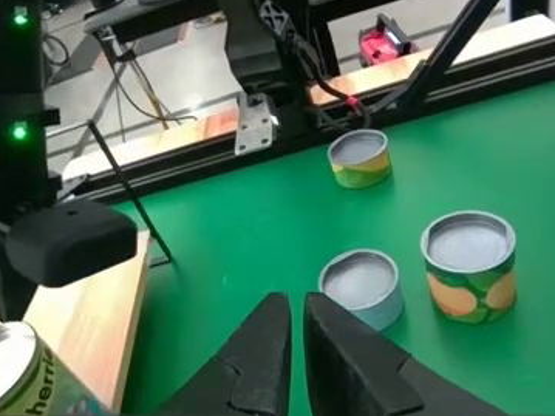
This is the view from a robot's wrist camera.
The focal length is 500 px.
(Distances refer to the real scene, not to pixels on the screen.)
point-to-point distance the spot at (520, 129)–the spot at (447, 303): 266 millimetres
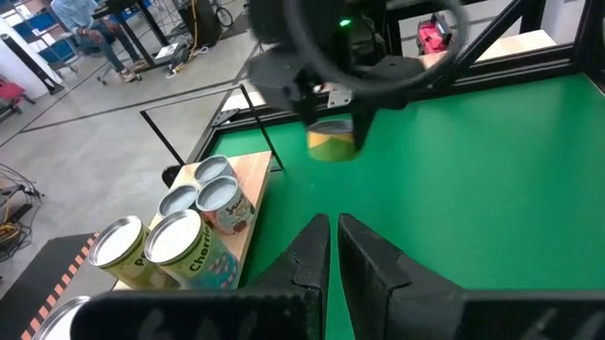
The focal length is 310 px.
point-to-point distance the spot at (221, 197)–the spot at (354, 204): 198 millimetres
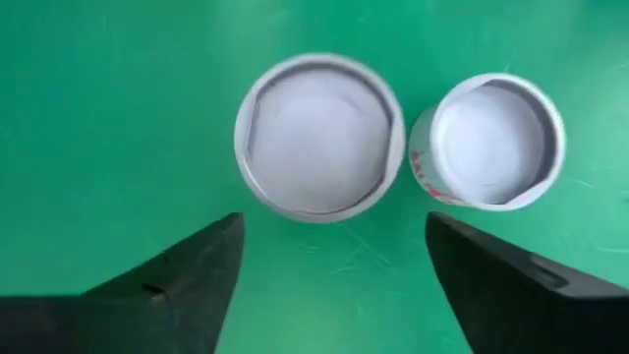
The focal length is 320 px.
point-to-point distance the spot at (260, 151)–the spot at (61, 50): 140 millimetres
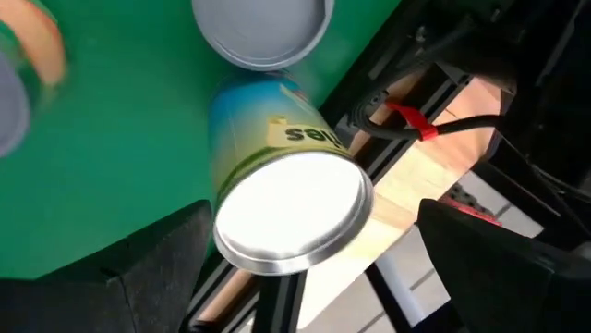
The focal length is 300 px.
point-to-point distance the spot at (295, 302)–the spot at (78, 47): 193 millimetres
